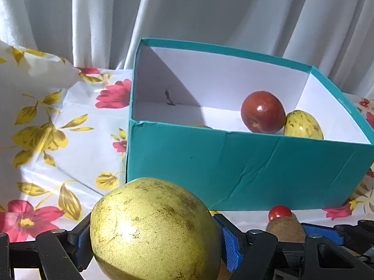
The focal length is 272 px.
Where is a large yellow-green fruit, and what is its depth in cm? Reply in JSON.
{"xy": [155, 234], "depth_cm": 9.6}
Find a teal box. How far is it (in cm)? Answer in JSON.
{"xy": [246, 164], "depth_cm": 23.5}
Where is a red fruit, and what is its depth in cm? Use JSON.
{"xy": [263, 111], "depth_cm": 35.0}
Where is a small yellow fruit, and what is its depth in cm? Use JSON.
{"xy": [303, 126], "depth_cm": 34.1}
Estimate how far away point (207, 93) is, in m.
0.419
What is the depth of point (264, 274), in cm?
6.9
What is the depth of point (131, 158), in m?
0.234
